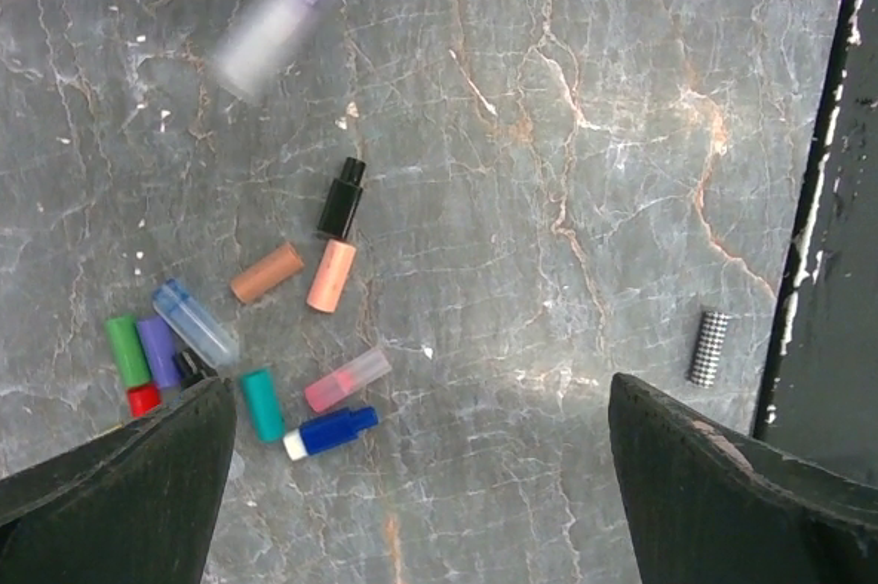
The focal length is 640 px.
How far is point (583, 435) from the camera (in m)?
0.30
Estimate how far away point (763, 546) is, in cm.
8.0
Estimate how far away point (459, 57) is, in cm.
27.5
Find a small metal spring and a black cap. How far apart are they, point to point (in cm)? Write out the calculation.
Small metal spring: at (708, 347), depth ≈ 29.2 cm
Black cap: at (346, 187), depth ≈ 26.8 cm
Offset in the image plane ≈ 17.6 cm
Depth offset = 29.2 - 26.8 = 2.4 cm
Straight-line distance = √(offset in the image plane² + depth offset²) = √(17.6² + 2.4²) = 17.8 cm
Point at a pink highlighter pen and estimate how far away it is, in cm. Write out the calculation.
Position in the image: (368, 368)
Edge pixels: (308, 403), (385, 358)
Span in the image = √((385 - 308)² + (403 - 358)²) = 89 px
Physical span ≈ 3.8 cm
Depth = focal length × physical span / span in the image = 640 × 3.8 / 89 = 27.3 cm
